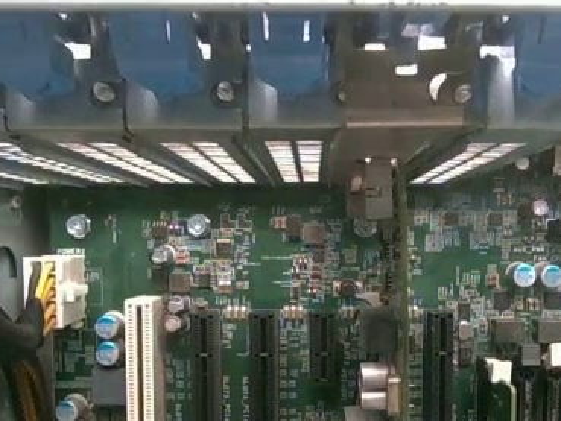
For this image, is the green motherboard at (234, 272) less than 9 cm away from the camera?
no
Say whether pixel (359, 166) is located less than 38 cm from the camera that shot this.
yes
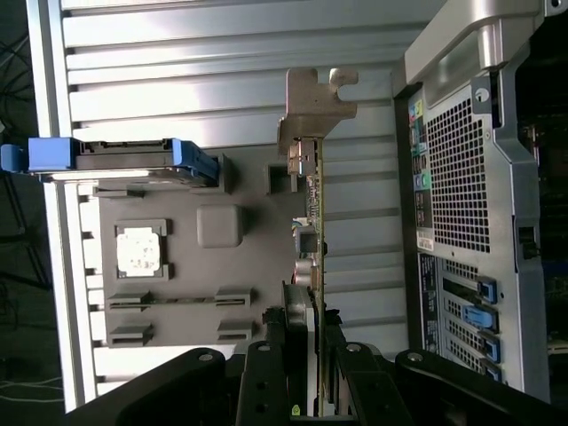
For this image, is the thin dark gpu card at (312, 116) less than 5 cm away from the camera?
no
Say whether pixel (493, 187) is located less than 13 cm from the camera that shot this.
no
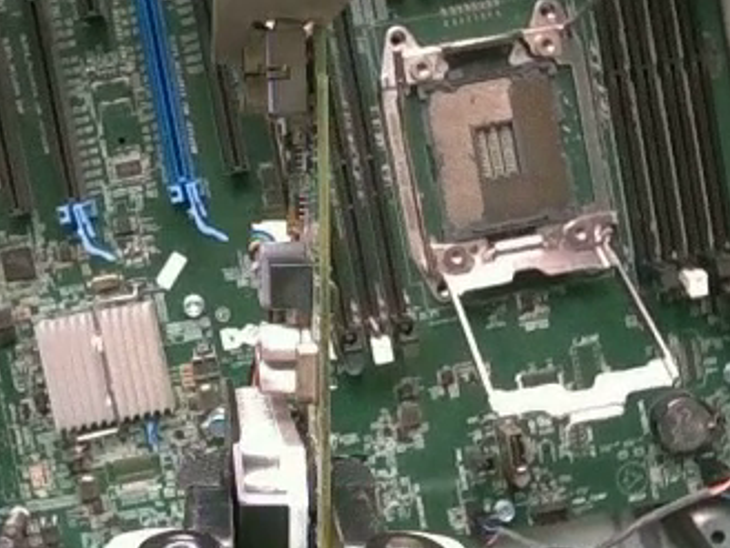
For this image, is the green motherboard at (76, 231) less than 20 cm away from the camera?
no
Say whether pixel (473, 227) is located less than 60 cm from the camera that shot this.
yes
